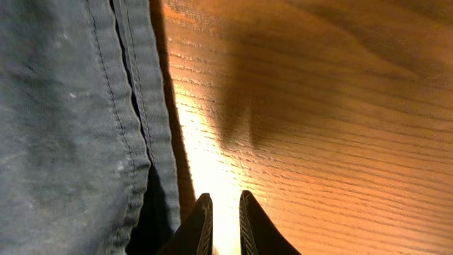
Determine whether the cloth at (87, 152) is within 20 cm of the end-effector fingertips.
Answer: yep
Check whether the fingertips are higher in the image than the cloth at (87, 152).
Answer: nope
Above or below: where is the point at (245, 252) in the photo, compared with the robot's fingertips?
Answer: below
